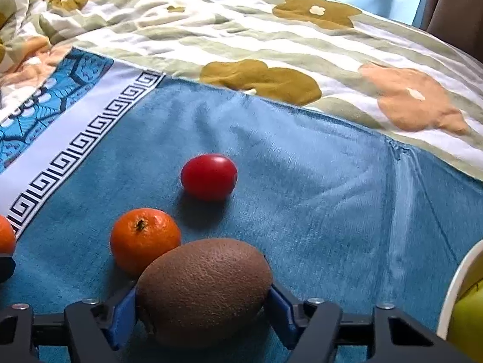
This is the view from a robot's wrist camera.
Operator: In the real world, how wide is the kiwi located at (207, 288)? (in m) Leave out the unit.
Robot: 0.058
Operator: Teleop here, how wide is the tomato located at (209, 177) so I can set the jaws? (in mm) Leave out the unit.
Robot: 35
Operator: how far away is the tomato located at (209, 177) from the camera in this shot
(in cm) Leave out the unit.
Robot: 19.6
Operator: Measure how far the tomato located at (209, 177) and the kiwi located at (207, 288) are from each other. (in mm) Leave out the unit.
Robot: 86
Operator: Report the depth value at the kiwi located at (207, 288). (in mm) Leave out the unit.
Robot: 126
